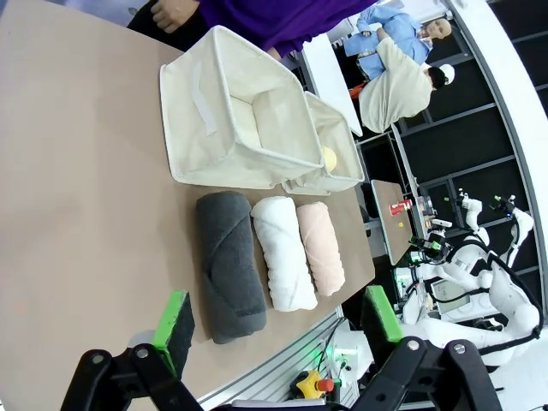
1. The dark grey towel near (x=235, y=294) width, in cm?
7.2 cm
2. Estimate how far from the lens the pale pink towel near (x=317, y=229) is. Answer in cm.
69.1 cm
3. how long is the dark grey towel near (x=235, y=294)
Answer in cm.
20.4 cm
